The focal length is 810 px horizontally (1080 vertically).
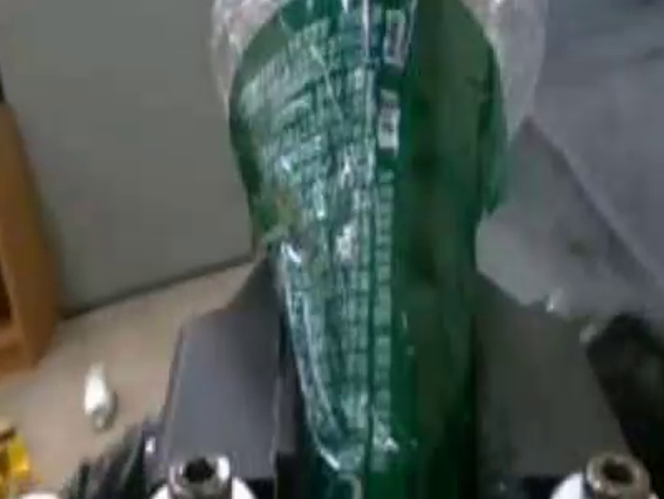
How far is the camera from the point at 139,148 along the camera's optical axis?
191.8 cm

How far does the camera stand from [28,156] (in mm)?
1892

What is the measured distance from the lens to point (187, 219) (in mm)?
1960

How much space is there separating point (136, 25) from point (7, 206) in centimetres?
42.7

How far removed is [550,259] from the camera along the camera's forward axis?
36.25 inches

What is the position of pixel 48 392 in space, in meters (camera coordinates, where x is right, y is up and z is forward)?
(-0.553, -0.210, 1.549)

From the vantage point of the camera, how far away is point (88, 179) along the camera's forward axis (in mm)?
1918

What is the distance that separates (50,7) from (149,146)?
31.8 centimetres

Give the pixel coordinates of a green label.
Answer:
(371, 214)

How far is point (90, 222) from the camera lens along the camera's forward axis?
1.937 meters

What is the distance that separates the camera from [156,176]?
6.347 feet

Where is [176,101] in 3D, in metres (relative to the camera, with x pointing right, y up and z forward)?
(-0.366, 0.254, 1.908)

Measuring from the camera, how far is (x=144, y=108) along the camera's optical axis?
1.904 meters

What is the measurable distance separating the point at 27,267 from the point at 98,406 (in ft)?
1.830

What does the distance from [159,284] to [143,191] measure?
0.175m
